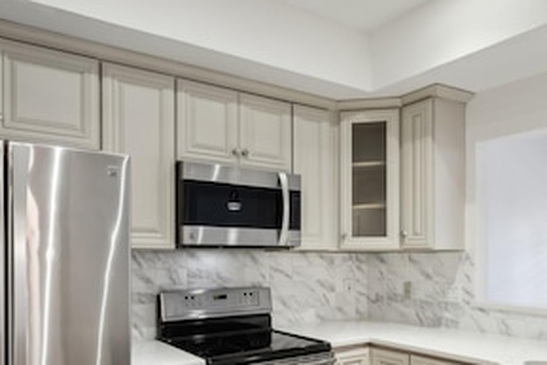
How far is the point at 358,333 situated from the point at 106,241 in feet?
5.45

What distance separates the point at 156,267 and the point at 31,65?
113cm

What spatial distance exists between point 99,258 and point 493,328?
2291 millimetres

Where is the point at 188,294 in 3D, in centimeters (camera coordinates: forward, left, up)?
(262, 47, -62)

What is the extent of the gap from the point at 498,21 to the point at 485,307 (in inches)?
61.4

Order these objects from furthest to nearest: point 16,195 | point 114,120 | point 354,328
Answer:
1. point 354,328
2. point 114,120
3. point 16,195

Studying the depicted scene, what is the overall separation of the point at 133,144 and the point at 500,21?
175 cm

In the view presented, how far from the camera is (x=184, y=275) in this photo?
2.71 meters

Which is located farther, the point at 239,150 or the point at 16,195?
the point at 239,150

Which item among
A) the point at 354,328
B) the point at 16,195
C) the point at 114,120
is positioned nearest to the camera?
the point at 16,195

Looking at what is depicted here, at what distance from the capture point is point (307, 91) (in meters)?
2.99

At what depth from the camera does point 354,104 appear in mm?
3160

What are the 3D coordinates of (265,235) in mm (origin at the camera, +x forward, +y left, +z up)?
(2641, 44, -303)

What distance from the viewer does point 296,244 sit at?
9.13ft

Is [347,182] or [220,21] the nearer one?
[220,21]

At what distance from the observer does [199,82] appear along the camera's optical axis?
264 centimetres

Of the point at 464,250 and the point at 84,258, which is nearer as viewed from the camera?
the point at 84,258

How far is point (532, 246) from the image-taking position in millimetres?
4630

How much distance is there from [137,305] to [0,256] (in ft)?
3.73

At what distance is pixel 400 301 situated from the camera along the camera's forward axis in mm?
3298

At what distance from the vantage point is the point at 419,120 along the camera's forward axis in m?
3.05

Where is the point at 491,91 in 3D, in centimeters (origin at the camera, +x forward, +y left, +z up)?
(307, -128, 50)

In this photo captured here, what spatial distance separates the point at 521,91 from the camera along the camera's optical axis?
292 cm
